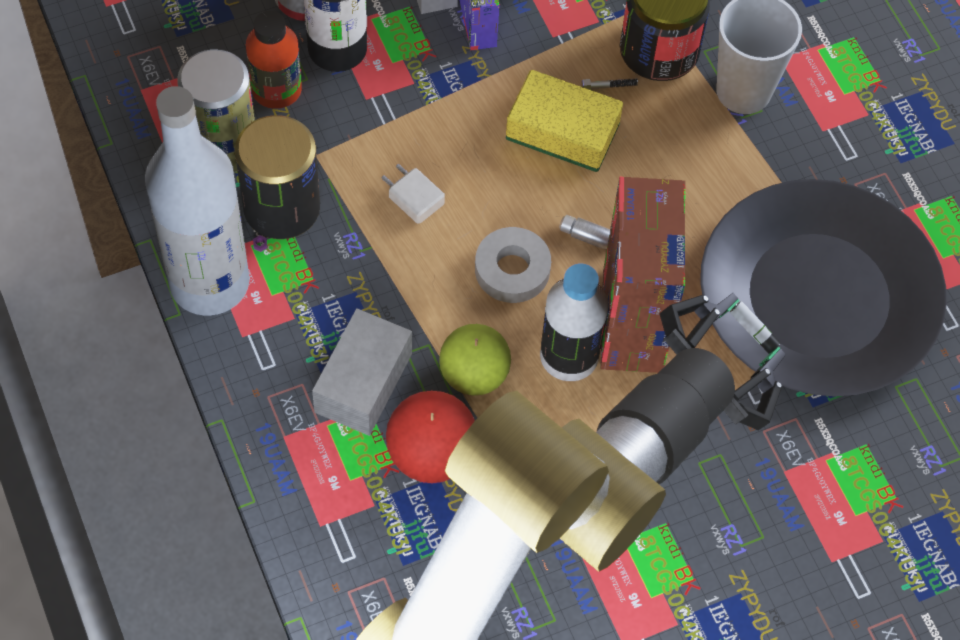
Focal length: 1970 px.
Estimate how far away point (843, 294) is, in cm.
187.2
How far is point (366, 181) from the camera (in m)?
1.919
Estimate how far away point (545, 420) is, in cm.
139.1
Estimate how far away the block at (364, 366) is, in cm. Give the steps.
Real size ≈ 10.3 cm
Endpoints: (336, 421), (388, 321)
Apparent size = √((388 − 336)² + (421 − 321)²) = 113 px
Depth = focal length × real size ÷ apparent size = 1970 × 10.3 ÷ 113 = 179.6 cm
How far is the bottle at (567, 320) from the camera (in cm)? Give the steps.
Real size ≈ 5.4 cm
Endpoints: (544, 316), (604, 327)
Apparent size = √((604 − 544)² + (327 − 316)²) = 61 px
Depth = focal length × real size ÷ apparent size = 1970 × 5.4 ÷ 61 = 174.4 cm
